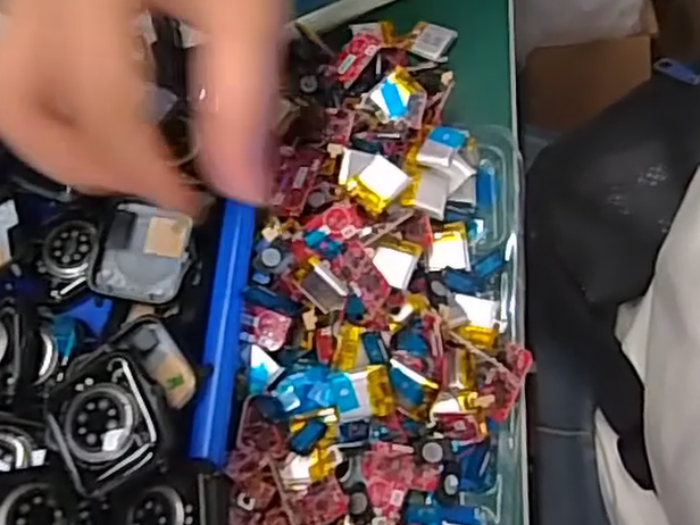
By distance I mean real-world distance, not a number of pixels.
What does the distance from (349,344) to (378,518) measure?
2.44 inches

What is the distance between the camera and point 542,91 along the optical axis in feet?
2.733

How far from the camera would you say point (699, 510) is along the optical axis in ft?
1.016

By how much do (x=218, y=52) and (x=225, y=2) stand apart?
0.048ft

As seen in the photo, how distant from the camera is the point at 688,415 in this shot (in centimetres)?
32.2

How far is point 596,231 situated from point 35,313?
29.0cm

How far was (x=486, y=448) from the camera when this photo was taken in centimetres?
29.3

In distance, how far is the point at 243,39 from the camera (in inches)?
8.92

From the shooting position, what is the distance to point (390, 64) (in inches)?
13.28

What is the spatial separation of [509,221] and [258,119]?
132 millimetres

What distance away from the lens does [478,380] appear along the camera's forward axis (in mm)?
299

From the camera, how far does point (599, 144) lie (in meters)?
0.439

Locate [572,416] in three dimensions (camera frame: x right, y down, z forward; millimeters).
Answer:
(141, 96, 483)

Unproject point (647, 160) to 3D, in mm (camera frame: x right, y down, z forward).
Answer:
(169, -58, 421)

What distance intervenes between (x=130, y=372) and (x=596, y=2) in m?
0.678

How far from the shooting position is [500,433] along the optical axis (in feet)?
0.969

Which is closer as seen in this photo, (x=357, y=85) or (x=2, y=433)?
(x=2, y=433)

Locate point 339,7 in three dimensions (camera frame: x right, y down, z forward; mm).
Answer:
(-5, -124, 365)

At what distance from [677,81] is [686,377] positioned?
0.202 meters
